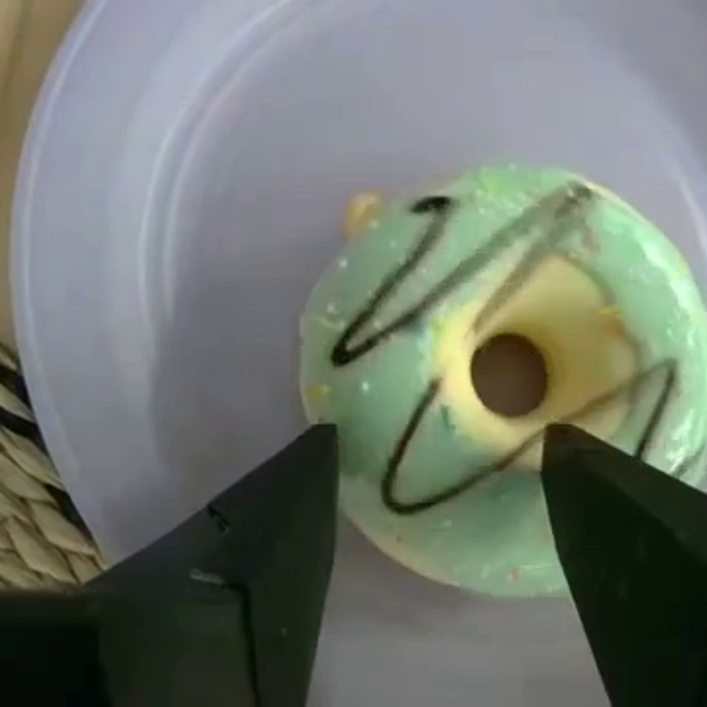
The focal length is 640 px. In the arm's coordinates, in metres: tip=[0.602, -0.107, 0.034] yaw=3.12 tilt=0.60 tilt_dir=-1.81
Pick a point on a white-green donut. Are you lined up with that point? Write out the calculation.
White-green donut: pixel (511, 374)
Where the gripper would land if lowered vertically: (453, 458)
Error right in the picture: about 0.015 m
Error up in the picture: about 0.018 m
Picture right, in the arm's axes = (cos(yaw), sin(yaw)) = (cos(3.12), sin(3.12)) = (-1.000, 0.022)
Picture up, in the arm's axes = (-sin(yaw), cos(yaw)) = (-0.022, -1.000)
Move = error right * picture right + error up * picture up = 0.015 * (-1.000, 0.022) + 0.018 * (-0.022, -1.000) = (-0.015, -0.018) m
New position = tip + move = (0.602, -0.107) + (-0.015, -0.018) = (0.587, -0.125) m
Length of the move = sqrt((-0.015)^2 + (-0.018)^2) = 0.023 m
Lined up (within 0.02 m)? 0.023 >= 0.02, so no
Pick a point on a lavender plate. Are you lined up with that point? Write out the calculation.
Lavender plate: pixel (162, 234)
Where the gripper would land if lowered vertically: (453, 458)
Error right in the picture: about -0.056 m
Error up in the picture: about 0.046 m
Picture right, in the arm's axes = (cos(yaw), sin(yaw)) = (cos(3.12), sin(3.12)) = (-1.000, 0.022)
Picture up, in the arm's axes = (-sin(yaw), cos(yaw)) = (-0.022, -1.000)
Move = error right * picture right + error up * picture up = -0.056 * (-1.000, 0.022) + 0.046 * (-0.022, -1.000) = (0.055, -0.047) m
New position = tip + move = (0.602, -0.107) + (0.055, -0.047) = (0.657, -0.154) m
Length of the move = sqrt(0.055^2 + (-0.047)^2) = 0.072 m
Lined up (within 0.02 m)? 0.072 >= 0.02, so no
